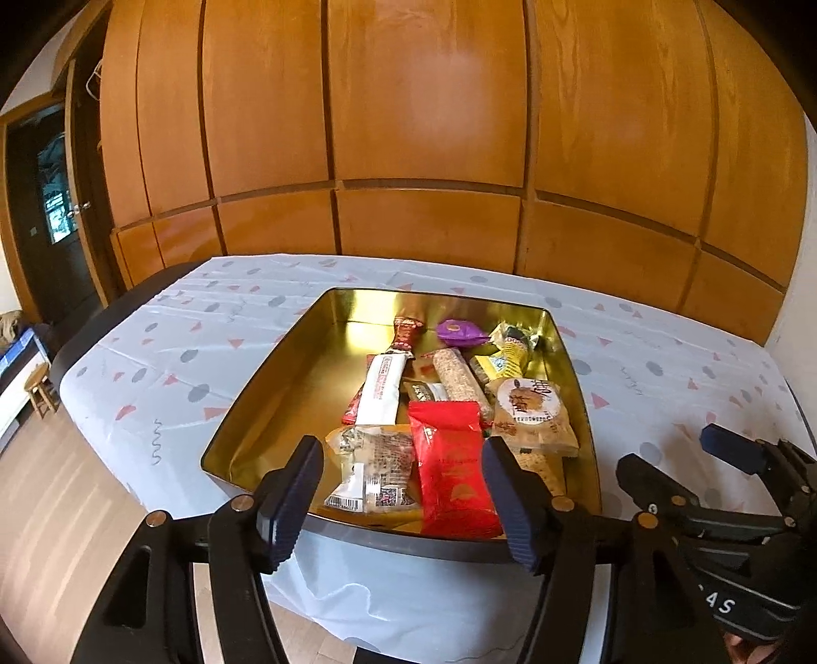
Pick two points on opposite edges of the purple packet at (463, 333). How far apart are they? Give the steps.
Actual size ≈ 5.8 cm
Opposite edges: (437, 332), (489, 335)
Apparent size = sqrt((489 - 437)^2 + (335 - 332)^2) = 52 px
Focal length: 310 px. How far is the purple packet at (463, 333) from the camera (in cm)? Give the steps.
Depth = focal length * actual size / apparent size = 310 * 5.8 / 52 = 34.6 cm
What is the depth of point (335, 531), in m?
0.176
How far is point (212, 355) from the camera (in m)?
0.381
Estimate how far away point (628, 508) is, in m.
0.196
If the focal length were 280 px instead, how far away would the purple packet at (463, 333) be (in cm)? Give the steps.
Depth = focal length * actual size / apparent size = 280 * 5.8 / 52 = 31.2 cm
